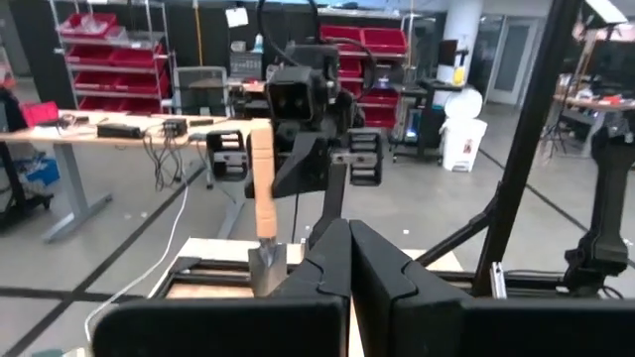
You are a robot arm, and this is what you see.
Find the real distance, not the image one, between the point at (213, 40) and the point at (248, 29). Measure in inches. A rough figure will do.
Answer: approx. 21in
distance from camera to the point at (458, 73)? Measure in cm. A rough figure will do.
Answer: approx. 367cm
